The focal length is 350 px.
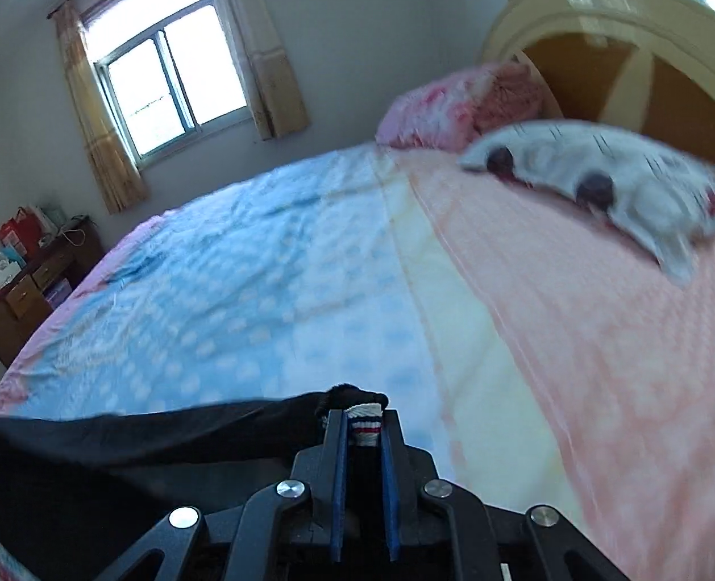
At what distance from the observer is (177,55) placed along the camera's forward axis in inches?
70.48

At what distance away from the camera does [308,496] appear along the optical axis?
70mm

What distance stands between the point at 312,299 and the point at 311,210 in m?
0.378

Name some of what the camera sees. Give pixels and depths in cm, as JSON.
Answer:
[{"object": "striped cuff", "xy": [365, 424], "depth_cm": 10.8}]

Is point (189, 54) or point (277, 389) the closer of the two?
point (277, 389)

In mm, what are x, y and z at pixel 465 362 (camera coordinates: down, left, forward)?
(60, -92, 281)

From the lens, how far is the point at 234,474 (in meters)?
0.161

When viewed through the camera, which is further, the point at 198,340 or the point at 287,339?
the point at 198,340

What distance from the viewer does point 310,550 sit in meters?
0.058

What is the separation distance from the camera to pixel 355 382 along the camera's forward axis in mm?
305

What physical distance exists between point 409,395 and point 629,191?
16.79 inches

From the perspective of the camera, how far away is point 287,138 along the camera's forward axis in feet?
6.969

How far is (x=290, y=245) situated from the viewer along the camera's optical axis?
0.661 metres

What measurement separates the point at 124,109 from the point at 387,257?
2633 mm

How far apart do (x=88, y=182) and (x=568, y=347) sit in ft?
9.932

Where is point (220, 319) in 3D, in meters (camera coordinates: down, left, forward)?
(0.041, 0.209, 0.506)

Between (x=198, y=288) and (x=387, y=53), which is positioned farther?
(x=387, y=53)

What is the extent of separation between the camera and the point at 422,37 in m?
1.796
